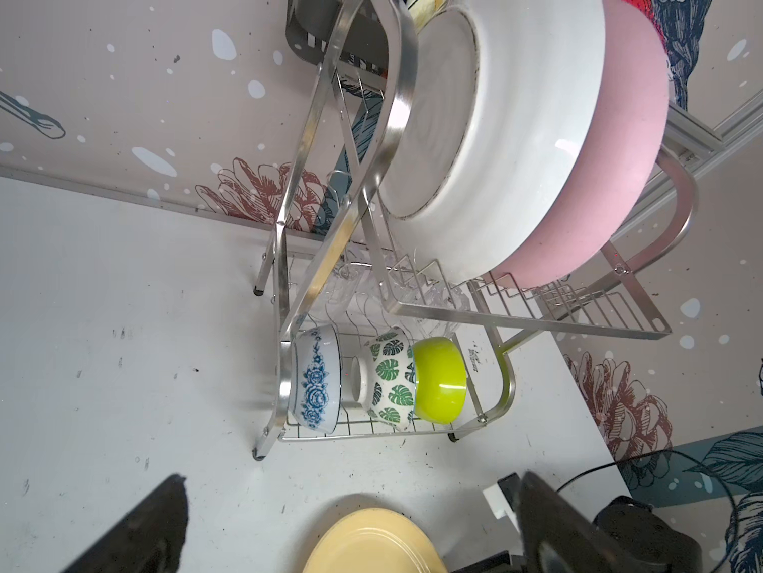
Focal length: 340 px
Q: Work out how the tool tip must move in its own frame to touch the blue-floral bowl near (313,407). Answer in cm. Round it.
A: left 3; down 17; forward 20
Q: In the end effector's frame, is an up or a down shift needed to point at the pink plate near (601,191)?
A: up
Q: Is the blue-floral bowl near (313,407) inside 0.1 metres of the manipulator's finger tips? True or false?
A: false
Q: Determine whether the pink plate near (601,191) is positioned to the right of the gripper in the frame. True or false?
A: true
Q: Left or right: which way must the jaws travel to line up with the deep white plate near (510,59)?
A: right
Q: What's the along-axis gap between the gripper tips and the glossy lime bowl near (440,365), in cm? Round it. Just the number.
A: 28
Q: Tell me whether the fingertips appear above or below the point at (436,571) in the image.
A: above
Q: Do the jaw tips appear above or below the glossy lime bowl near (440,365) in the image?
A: below
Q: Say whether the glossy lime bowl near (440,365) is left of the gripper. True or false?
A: false
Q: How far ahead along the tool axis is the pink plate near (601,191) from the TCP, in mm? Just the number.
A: 141
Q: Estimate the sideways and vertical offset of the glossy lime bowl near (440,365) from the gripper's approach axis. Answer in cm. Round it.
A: right 12; down 18
